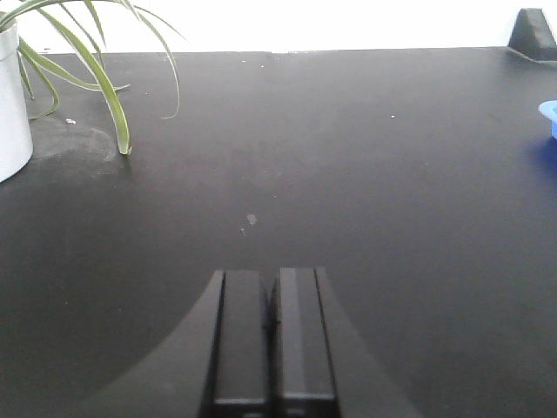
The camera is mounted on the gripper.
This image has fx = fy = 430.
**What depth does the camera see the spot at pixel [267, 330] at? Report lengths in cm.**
9.6 cm

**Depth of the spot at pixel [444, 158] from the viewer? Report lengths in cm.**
47.4 cm

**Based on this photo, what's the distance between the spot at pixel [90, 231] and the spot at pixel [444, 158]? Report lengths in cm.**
36.7 cm

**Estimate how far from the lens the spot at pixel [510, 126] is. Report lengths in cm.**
54.3 cm

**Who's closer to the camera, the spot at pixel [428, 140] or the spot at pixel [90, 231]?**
the spot at pixel [90, 231]

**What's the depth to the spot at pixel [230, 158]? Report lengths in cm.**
47.1 cm

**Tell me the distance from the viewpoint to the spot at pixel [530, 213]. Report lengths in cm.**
39.0 cm

